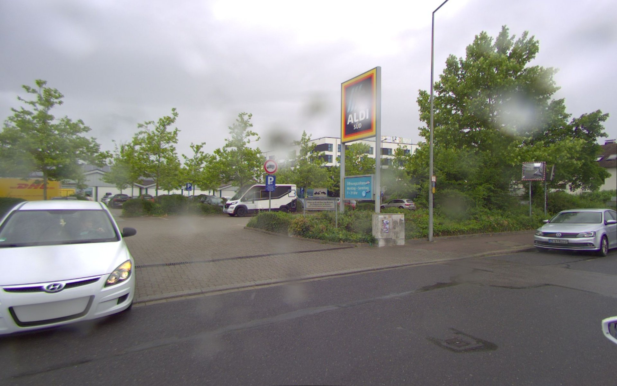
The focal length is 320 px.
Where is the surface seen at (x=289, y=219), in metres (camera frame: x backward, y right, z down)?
(-11.76, -0.79, 0.85)

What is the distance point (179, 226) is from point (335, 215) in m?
7.26

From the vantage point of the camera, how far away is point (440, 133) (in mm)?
19670

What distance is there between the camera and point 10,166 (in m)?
18.6

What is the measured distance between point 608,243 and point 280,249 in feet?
34.2

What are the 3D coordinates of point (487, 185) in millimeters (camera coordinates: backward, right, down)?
(-17621, 9817, -513)

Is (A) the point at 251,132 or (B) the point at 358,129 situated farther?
(A) the point at 251,132

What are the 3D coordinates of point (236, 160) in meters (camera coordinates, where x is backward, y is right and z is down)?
(-31.03, -7.34, -3.34)

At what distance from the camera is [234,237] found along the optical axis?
10.8 metres

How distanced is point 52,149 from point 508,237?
2620 centimetres

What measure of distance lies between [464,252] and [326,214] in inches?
230

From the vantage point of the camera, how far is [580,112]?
23.6 meters

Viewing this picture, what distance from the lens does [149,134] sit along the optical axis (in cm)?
2348

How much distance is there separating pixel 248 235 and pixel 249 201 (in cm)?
1503

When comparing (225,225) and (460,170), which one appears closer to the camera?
(225,225)

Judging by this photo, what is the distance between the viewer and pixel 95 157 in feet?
84.7

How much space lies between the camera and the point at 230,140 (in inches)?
1171

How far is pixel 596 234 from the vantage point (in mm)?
9556

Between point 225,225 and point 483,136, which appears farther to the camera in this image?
point 483,136

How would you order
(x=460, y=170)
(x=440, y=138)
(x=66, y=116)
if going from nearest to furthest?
(x=460, y=170) → (x=440, y=138) → (x=66, y=116)

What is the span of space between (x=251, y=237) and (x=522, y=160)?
14.7 m

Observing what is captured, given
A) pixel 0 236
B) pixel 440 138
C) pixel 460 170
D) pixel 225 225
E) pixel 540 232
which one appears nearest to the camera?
pixel 0 236

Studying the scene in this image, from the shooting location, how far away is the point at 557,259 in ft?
28.1
